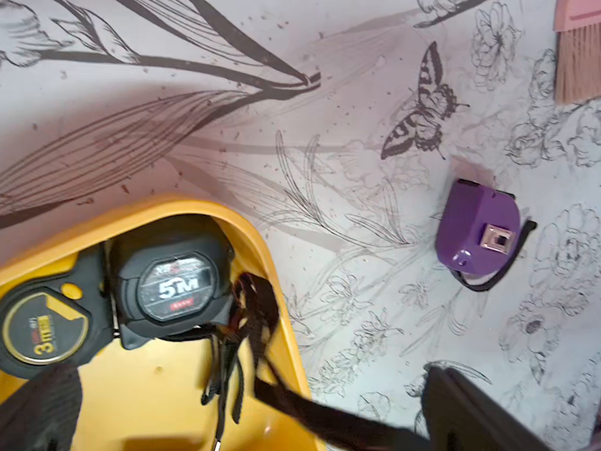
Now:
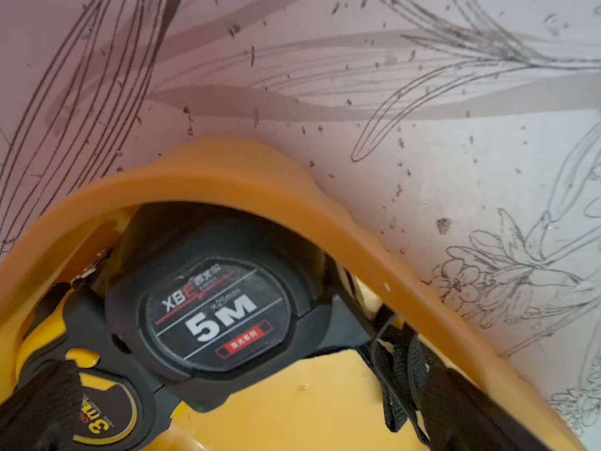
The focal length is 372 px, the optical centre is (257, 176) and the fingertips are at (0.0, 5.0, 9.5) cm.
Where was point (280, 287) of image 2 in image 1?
[214, 280]
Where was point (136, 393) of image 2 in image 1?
[89, 328]
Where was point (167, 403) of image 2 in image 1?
[102, 341]
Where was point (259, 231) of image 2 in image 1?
[219, 248]
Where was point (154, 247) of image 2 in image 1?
[175, 237]
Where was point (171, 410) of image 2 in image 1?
[100, 348]
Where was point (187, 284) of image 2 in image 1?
[174, 262]
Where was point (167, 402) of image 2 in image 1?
[103, 340]
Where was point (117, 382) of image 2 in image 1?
[83, 315]
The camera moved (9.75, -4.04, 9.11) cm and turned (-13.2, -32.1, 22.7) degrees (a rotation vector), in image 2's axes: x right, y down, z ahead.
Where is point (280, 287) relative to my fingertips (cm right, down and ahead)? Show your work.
Same point in image 1: (214, 280)
Lens distortion: small
Corrected for the turn = (214, 280) rotated by (13.2, 32.1, -22.7) degrees = (459, 164)
Parallax in x = 459 - 280 = 179 px
Pixels from centre = 459 - 257 = 202 px
Depth = (focal length * move right - pixels from centre * move ahead) / parallax = (372 * 9.75 - 202 * 9.11) / 179 = (3627 - 1840.22) / 179 = 1786.78 / 179 = 10.0 cm
Right of the camera ~ 0.6 cm
Down from the camera ~ 2.8 cm
Offset = (right, down, depth) - fingertips = (0.6, 2.8, 10.0) - (0.0, 5.0, 9.5) = (0.6, -2.2, 0.5) cm
Between the fingers? no
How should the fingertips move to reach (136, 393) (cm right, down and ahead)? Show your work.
Same point in image 1: (89, 328)
Lens distortion: small
Corrected for the turn = (89, 328) rotated by (13.2, 32.1, -22.7) degrees = (354, 238)
Parallax in x = 354 - 136 = 218 px
Pixels from centre = 354 - 257 = 97 px
Depth = (focal length * move right - pixels from centre * move ahead) / parallax = (372 * 9.75 - 97 * 9.11) / 218 = (3627 - 883.67) / 218 = 2743.33 / 218 = 12.6 cm
Right of the camera ~ -4.1 cm
Down from the camera ~ 6.9 cm
Offset = (right, down, depth) - fingertips = (-4.1, 6.9, 12.6) - (0.0, 5.0, 9.5) = (-4.1, 1.9, 3.1) cm
Between the fingers? no
